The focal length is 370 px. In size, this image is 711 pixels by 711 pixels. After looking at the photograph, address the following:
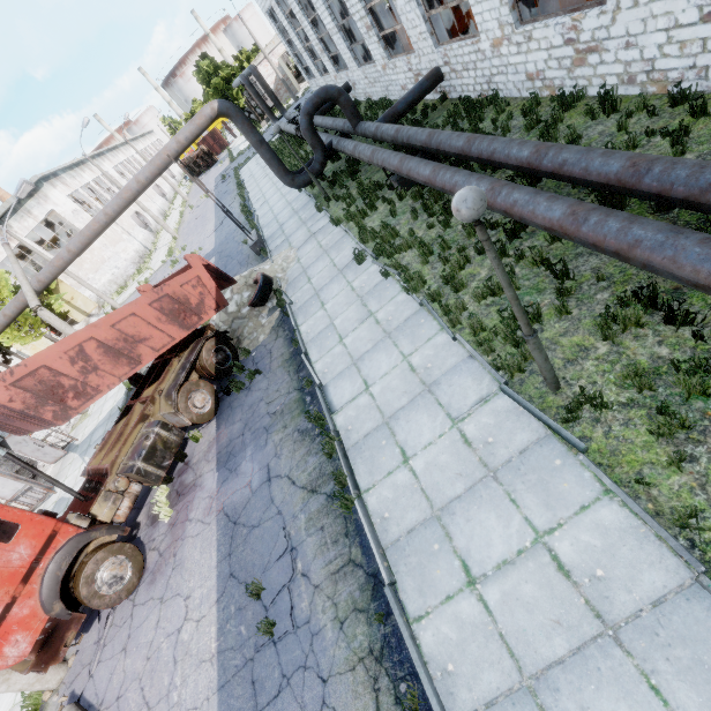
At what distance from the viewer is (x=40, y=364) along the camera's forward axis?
24.8ft

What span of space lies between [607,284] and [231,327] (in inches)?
439

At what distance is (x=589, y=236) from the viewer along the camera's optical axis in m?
5.27

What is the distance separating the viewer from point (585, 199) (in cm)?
731

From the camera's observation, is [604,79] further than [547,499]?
Yes

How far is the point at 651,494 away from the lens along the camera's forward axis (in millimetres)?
4130

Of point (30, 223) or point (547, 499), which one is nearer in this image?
point (547, 499)

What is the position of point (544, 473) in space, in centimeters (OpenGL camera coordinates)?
(249, -156, -488)

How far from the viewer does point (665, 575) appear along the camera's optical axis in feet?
12.2

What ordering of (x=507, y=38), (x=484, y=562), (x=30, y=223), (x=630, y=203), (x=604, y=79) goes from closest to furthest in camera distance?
(x=484, y=562) < (x=630, y=203) < (x=604, y=79) < (x=507, y=38) < (x=30, y=223)

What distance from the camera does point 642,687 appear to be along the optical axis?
133 inches

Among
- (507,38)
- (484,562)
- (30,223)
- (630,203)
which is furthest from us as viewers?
(30,223)

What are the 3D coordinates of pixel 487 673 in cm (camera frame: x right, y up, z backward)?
(145, -348, -405)

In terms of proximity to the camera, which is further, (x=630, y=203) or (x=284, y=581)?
(x=630, y=203)

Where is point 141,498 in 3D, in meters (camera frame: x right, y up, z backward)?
(-6.15, -4.10, -10.58)

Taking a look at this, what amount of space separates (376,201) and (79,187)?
120 ft

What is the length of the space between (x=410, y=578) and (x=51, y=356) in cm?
822

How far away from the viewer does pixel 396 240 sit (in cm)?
1067

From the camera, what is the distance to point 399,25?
47.6ft

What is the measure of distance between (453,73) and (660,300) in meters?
12.5

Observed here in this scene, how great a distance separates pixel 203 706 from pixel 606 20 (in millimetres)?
14717

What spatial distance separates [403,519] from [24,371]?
784 cm

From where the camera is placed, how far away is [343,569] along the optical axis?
18.8 ft
